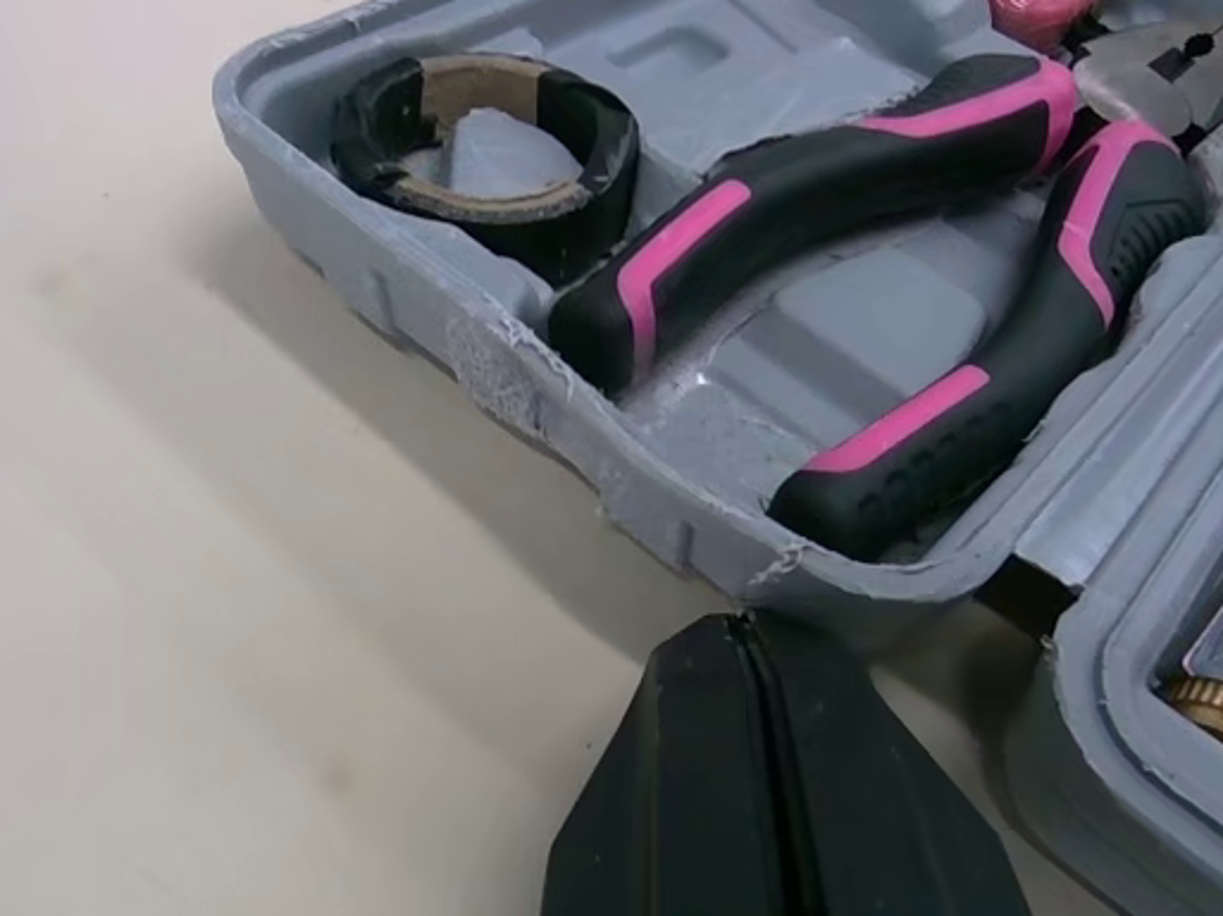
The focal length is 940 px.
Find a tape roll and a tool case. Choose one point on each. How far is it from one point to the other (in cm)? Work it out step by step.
Tape roll: pixel (401, 110), depth ≈ 14.0 cm
Tool case: pixel (1102, 540), depth ≈ 10.1 cm
Difference across the image ≈ 10.9 cm
Depth difference = 14.0 − 10.1 = 3.9 cm
Straight-line distance = √(difference across the image² + depth difference²) = √(10.9² + 3.9²) = 11.6 cm
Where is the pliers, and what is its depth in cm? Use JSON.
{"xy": [1143, 91], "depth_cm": 15.9}
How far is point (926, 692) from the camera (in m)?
0.111
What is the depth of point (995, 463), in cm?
11.3
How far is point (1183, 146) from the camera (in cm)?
15.6
